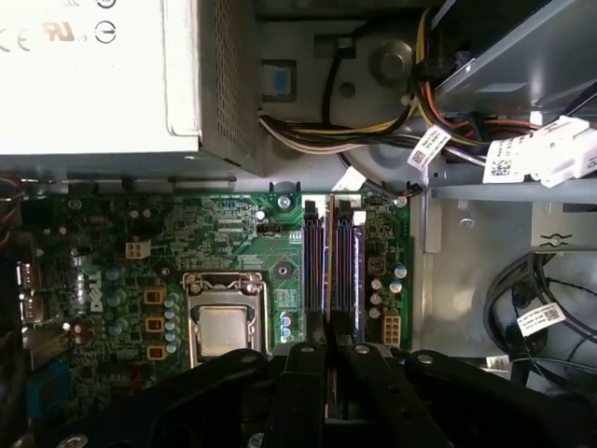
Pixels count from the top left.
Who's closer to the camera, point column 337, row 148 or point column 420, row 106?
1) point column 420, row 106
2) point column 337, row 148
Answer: 1
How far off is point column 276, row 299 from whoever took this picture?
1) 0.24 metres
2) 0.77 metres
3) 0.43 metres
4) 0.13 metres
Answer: 1
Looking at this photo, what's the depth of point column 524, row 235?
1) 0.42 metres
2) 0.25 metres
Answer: 2
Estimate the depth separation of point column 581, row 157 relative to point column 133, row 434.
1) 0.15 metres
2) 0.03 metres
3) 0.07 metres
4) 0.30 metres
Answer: 2
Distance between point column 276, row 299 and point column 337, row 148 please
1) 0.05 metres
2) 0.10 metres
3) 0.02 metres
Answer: 2
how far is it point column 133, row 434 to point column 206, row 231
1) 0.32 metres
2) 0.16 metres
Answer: 2
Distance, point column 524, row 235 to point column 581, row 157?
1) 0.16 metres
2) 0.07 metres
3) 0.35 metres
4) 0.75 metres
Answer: 1
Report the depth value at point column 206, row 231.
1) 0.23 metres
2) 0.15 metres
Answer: 1
